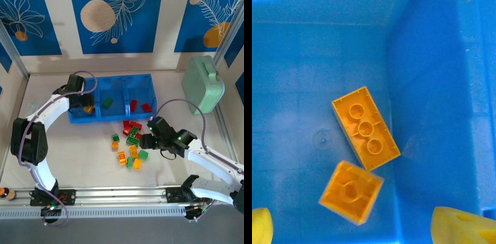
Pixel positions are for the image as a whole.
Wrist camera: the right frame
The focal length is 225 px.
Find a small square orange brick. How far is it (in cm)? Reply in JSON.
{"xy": [351, 192], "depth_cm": 15.7}
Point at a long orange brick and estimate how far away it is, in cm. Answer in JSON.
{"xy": [366, 128], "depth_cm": 17.6}
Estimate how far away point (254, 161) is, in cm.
19.1
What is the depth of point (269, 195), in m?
0.190
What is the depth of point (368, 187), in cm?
15.9
